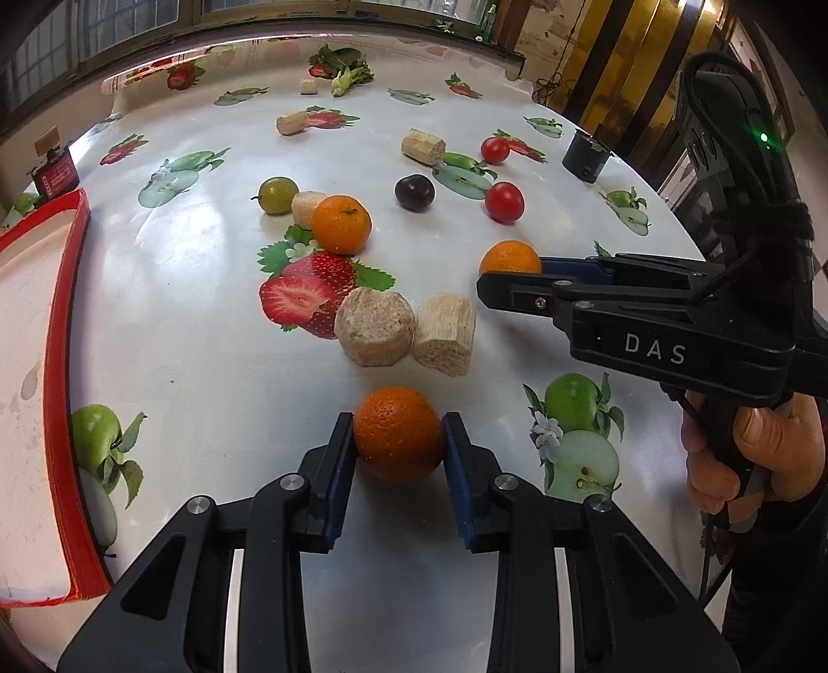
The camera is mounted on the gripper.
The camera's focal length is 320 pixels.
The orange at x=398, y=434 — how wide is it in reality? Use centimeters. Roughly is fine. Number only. 3
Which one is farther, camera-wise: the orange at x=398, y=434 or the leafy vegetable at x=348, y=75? leafy vegetable
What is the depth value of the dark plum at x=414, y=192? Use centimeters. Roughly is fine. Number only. 21
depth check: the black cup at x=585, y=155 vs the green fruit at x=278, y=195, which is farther black cup
